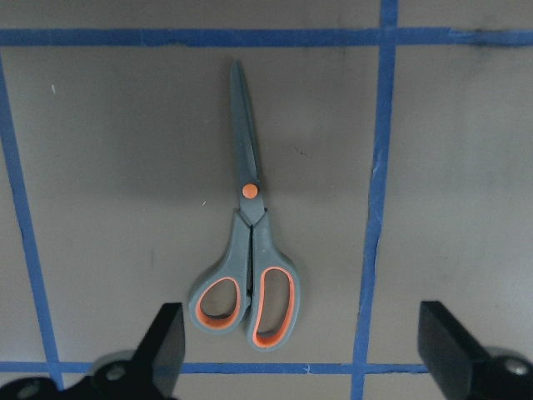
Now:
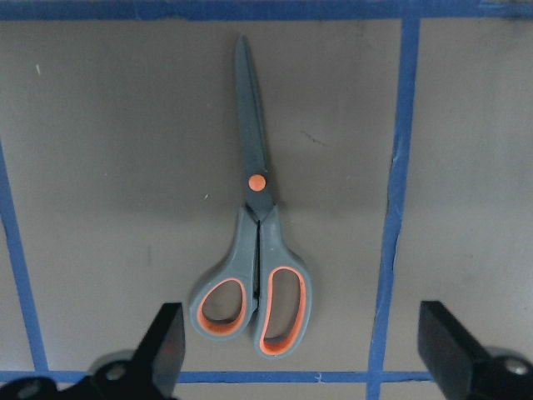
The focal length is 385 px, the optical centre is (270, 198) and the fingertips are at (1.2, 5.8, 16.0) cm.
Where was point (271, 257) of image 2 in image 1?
[263, 258]
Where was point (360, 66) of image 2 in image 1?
[342, 87]
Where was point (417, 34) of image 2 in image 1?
[393, 59]
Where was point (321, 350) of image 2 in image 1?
[309, 343]
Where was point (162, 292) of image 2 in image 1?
[164, 290]
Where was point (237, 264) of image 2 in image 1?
[232, 264]
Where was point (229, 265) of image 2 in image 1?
[225, 265]
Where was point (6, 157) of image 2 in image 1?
[23, 166]
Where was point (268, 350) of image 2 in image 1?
[260, 343]
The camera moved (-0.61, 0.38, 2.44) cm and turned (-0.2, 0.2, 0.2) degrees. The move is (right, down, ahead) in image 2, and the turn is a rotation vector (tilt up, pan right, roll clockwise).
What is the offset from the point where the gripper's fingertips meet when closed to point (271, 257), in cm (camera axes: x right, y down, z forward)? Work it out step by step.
In image 1: (263, 258)
Lens distortion: small
Without the rotation = (263, 258) rotated by (0.2, -0.2, -0.2) degrees = (262, 257)
Shift in x = 262 - 271 = -9 px, too small to triangulate
Estimated depth ≈ 23.5 cm
Right of the camera = (x - centre x) × depth / focal length = (271 - 270) × 23.5 / 385 = 0.1 cm
Down from the camera = (y - centre y) × depth / focal length = (257 - 198) × 23.5 / 385 = 3.6 cm
From the fingertips = (right, down, depth) - fingertips = (0.1, 3.6, 23.5) - (1.2, 5.8, 16.0) = (-1.1, -2.2, 7.5) cm
Between the fingers? no
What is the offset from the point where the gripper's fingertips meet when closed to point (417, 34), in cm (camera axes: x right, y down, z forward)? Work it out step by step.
In image 1: (393, 59)
Lens distortion: small
Without the rotation = (393, 59) rotated by (0.2, -0.2, -0.2) degrees = (391, 57)
Shift in x = 391 - 417 = -26 px
Pixels from centre = 391 - 270 = 121 px
Depth = (focal length × move right - pixels from centre × move ahead) / shift = (385 × (-0.61) - 121 × 2.44) / (-26) = (-234.85 - 295.24) / (-26) = -530.09 / (-26) = 20.4 cm
Right of the camera = (x - centre x) × depth / focal length = (417 - 270) × 20.4 / 385 = 7.8 cm
Down from the camera = (y - centre y) × depth / focal length = (34 - 198) × 20.4 / 385 = -8.7 cm
From the fingertips = (right, down, depth) - fingertips = (7.8, -8.7, 20.4) - (1.2, 5.8, 16.0) = (6.6, -14.5, 4.4) cm
Between the fingers? no
